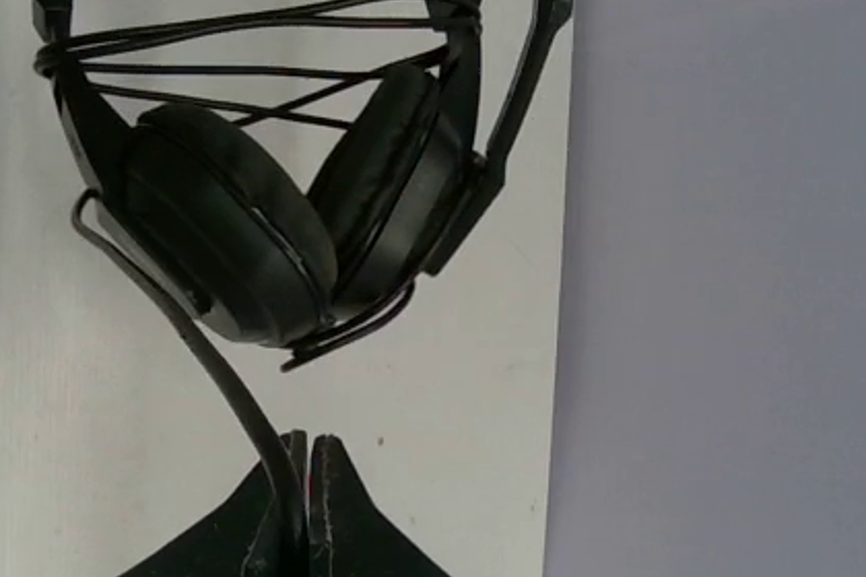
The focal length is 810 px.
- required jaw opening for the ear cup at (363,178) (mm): 28
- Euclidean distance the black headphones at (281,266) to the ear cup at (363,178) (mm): 44
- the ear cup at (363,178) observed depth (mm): 272
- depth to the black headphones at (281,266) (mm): 257
